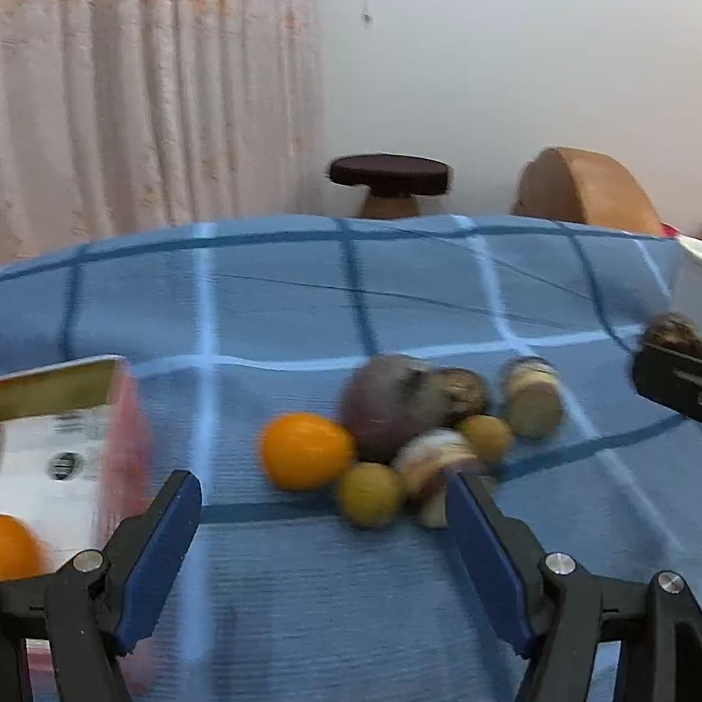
How wide does the hand have to open to take the loose orange fruit in cm? Just the number. 4.1
What's the distance to the loose orange fruit from the camera position in cm? Just the number. 17.2
What's the distance to the blue checked cloth from the camera position in cm? Just the number. 12.9
